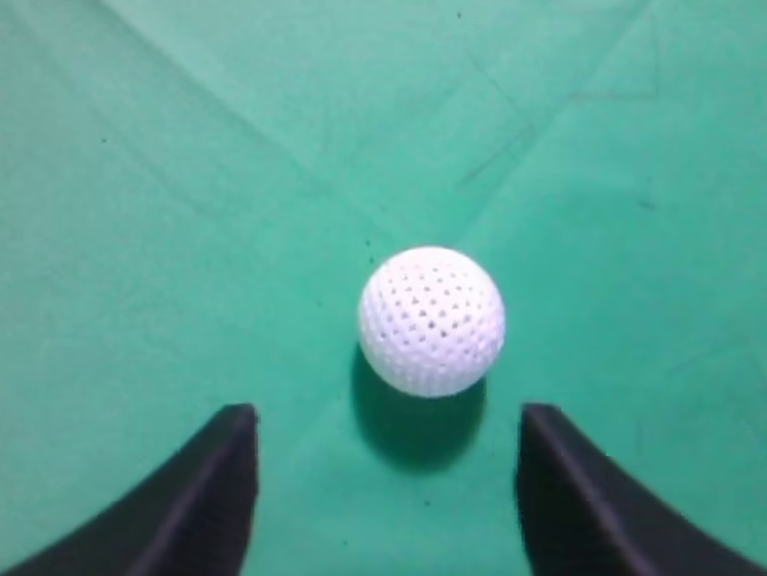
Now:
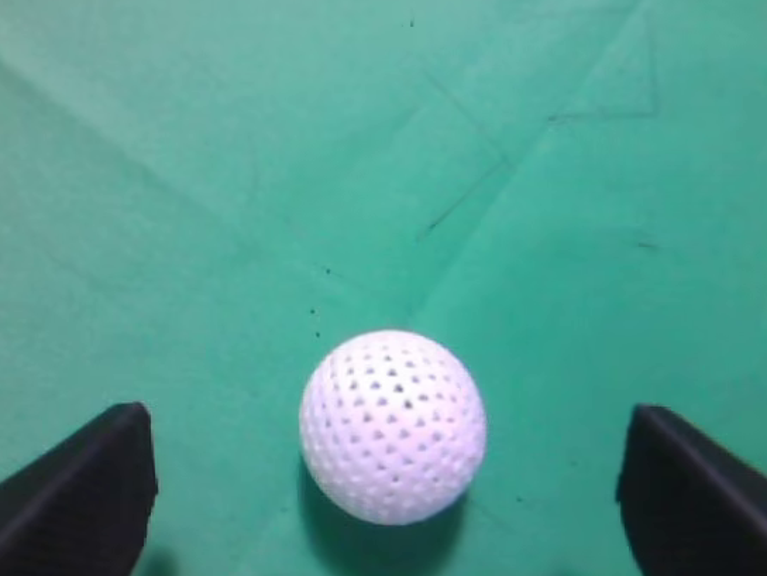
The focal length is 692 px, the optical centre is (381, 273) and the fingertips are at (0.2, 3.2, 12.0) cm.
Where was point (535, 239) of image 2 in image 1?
[553, 193]
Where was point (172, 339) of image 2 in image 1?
[256, 254]
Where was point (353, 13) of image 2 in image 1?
[411, 4]
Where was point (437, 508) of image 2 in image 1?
[466, 384]
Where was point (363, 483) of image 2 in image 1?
[404, 364]
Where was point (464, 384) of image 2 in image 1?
[489, 290]
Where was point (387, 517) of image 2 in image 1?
[424, 390]
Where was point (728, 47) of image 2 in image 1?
[721, 45]
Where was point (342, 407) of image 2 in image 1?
[388, 308]
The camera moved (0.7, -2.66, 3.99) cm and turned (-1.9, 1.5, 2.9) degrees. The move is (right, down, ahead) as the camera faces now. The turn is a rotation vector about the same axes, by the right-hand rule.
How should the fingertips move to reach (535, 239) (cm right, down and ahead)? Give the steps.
Match in image 1: (553, 193)
Lens distortion: small
With the camera's turn undone = (553, 193) rotated by (1.9, -1.5, -2.9) degrees = (530, 162)
Shift in y = 162 - 239 = -77 px
Pixels from centre = 162 - 273 = -111 px
Depth = (focal length · move down - pixels from centre · move ahead) / shift = (692 · (-2.66) - (-111) · 3.99) / (-77) = (-1840.72 - (-442.89)) / (-77) = -1397.83 / (-77) = 18.2 cm
Right of the camera = (x - centre x) · depth / focal length = (535 - 381) · 18.2 / 692 = 4.1 cm
Down from the camera = (y - centre y) · depth / focal length = (239 - 273) · 18.2 / 692 = -0.9 cm
From the fingertips = (right, down, depth) - fingertips = (4.1, -0.9, 18.2) - (0.2, 3.2, 12.0) = (3.9, -4.1, 6.2) cm
If I closed now, would that point be between the fingertips? no
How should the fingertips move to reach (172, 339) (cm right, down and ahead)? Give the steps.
Match in image 1: (256, 254)
Lens distortion: small
With the camera's turn undone = (256, 254) rotated by (1.9, -1.5, -2.9) degrees = (236, 238)
Shift in y = 238 - 339 = -101 px
Pixels from centre = 238 - 273 = -35 px
Depth = (focal length · move down - pixels from centre · move ahead) / shift = (692 · (-2.66) - (-35) · 3.99) / (-101) = (-1840.72 - (-139.65)) / (-101) = -1701.07 / (-101) = 16.8 cm
Right of the camera = (x - centre x) · depth / focal length = (172 - 381) · 16.8 / 692 = -5.1 cm
Down from the camera = (y - centre y) · depth / focal length = (339 - 273) · 16.8 / 692 = 1.6 cm
From the fingertips = (right, down, depth) - fingertips = (-5.1, 1.6, 16.8) - (0.2, 3.2, 12.0) = (-5.3, -1.6, 4.8) cm
If I closed now, would that point be between the fingertips? no
